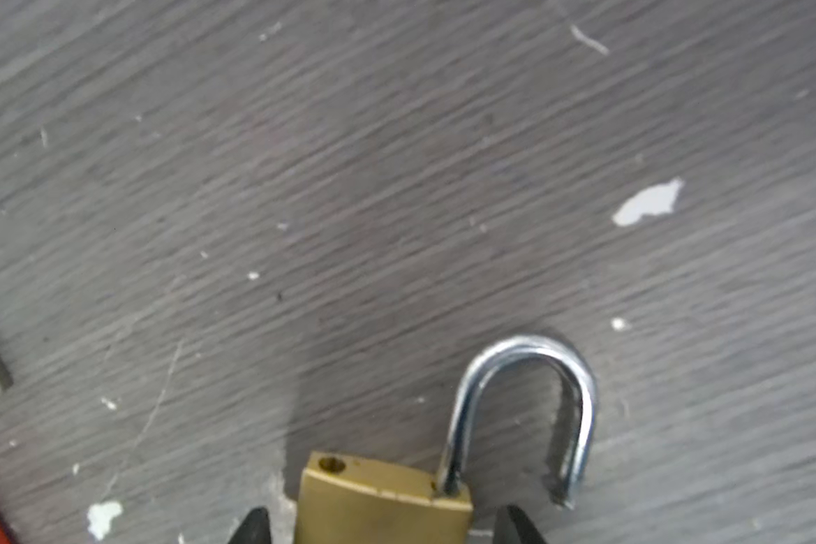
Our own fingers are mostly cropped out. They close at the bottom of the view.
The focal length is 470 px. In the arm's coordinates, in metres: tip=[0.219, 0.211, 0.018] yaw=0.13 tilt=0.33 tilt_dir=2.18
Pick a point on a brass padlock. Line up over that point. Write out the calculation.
Brass padlock: pixel (376, 536)
Spot straight below the gripper: (381, 533)
Error right in the picture ≈ -0.001 m
Error up in the picture ≈ -0.001 m
Picture right, in the arm's axes = (cos(yaw), sin(yaw)) = (cos(0.13), sin(0.13)) = (0.992, 0.130)
Picture up, in the arm's axes = (-sin(yaw), cos(yaw)) = (-0.130, 0.992)
Move = error right × picture right + error up × picture up = -0.001 × (0.992, 0.130) + (-0.001) × (-0.130, 0.992) = (-0.001, -0.001) m
New position = tip + move = (0.219, 0.211) + (-0.001, -0.001) = (0.218, 0.210) m
Length of the move = √((-0.001)² + (-0.001)²) = 0.001 m
Already lined up (within 0.02 m)? 0.001 < 0.02, so yes
